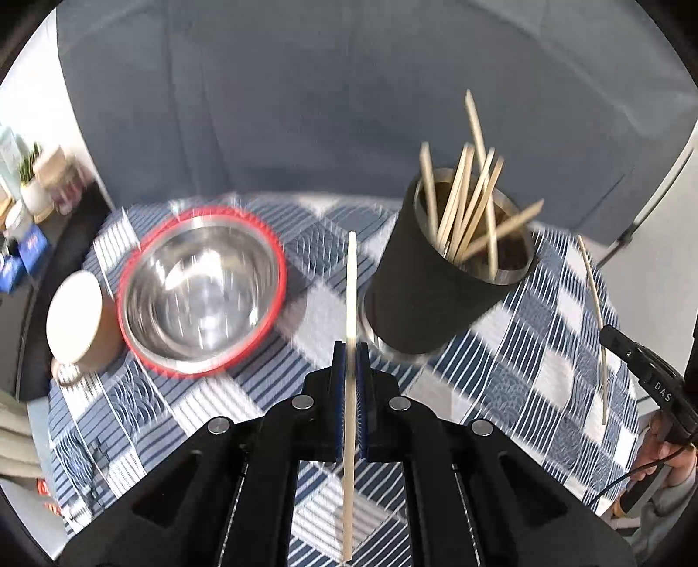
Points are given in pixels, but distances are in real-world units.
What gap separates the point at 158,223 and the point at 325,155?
25.9 cm

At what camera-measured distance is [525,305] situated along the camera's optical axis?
1.113ft

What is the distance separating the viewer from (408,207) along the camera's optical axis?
0.165 m

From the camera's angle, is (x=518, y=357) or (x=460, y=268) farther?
(x=518, y=357)

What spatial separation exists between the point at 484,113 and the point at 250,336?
0.356 metres

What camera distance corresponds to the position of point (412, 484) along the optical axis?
49 millimetres

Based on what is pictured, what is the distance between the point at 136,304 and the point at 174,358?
7.3cm

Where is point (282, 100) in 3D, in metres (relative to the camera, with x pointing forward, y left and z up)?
(0.238, 0.070, 0.202)

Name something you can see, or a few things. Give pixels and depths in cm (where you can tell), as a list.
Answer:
- brown paper cup (81, 323)
- dark shelf (64, 251)
- desk (545, 367): 28.9 cm
- black cup (432, 284): 16.7 cm
- wooden chopstick (350, 305): 13.7 cm

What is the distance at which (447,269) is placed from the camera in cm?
15.0

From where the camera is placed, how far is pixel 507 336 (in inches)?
12.06

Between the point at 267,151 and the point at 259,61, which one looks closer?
the point at 259,61

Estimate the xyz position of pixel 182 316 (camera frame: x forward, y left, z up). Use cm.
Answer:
(24.6, 17.5, -3.4)

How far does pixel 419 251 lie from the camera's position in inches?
6.27

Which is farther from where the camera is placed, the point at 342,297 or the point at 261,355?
the point at 342,297

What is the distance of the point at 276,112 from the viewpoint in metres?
0.251

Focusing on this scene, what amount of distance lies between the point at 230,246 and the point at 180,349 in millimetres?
120

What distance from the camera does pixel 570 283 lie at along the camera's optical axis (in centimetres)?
38.5
